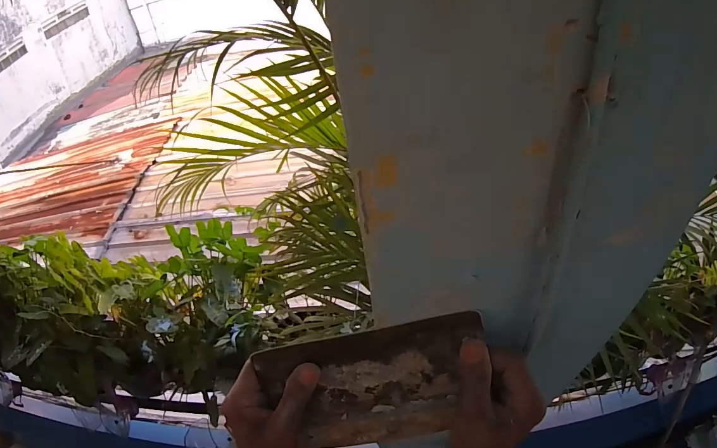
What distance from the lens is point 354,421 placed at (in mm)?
309

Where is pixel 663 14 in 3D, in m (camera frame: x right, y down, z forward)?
(0.144, -0.102, 0.121)

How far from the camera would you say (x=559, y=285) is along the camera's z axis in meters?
0.258

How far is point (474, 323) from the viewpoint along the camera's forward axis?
28.8 centimetres

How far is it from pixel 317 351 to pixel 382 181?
0.173 m

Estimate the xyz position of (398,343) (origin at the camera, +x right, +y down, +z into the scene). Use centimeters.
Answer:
(3.2, 9.4, 29.8)

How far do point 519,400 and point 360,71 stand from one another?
0.257 metres

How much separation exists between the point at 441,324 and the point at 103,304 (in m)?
1.041

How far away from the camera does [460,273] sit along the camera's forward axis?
0.828 ft

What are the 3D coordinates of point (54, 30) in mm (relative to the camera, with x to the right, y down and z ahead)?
(-5711, -3847, 5051)

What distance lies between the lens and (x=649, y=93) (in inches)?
6.09

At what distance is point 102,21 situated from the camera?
6267mm

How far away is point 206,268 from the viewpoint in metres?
1.041

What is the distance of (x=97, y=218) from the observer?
11.219 ft

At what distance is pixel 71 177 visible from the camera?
426.0cm
